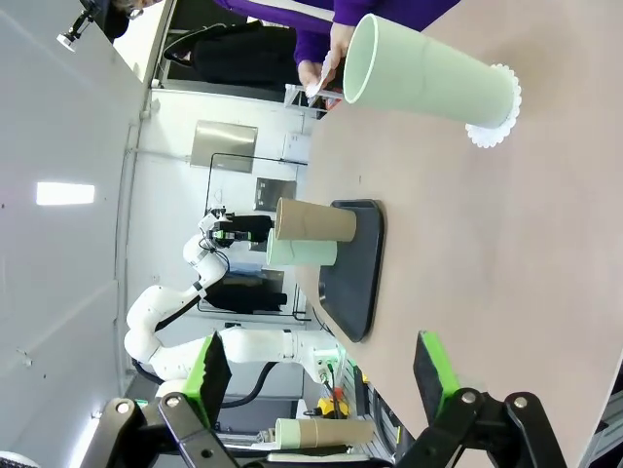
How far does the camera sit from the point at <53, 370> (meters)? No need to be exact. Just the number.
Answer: 2.22
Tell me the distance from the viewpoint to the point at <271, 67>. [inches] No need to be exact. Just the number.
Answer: 88
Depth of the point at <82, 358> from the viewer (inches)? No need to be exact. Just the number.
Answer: 112
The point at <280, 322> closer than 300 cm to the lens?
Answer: No.
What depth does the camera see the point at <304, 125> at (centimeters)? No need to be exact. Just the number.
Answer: 459
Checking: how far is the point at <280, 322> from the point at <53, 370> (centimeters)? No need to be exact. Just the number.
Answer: 284
